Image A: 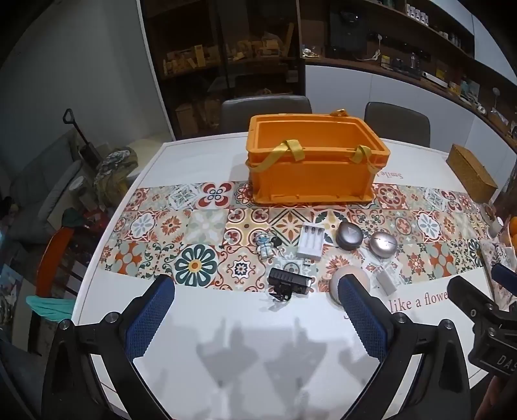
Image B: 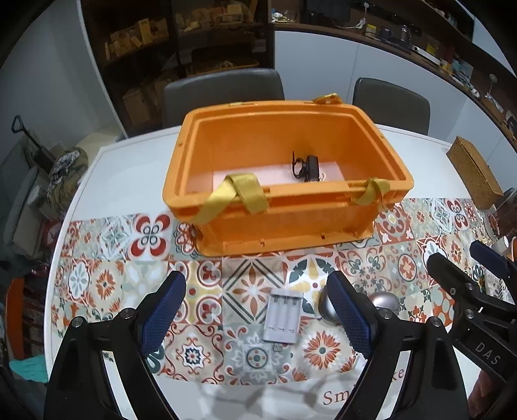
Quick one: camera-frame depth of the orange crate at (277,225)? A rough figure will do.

Around 26 cm.

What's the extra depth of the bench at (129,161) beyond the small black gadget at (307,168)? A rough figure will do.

Around 10 cm.

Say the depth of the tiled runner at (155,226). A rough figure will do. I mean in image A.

Around 45 cm.

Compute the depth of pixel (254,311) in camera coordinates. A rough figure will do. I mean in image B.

Around 26 cm.

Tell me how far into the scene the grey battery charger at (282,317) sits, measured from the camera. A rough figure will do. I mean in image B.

Around 25 cm.

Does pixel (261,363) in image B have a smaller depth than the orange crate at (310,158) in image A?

Yes.

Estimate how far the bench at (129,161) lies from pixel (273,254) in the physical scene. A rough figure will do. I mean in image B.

Around 45 cm.

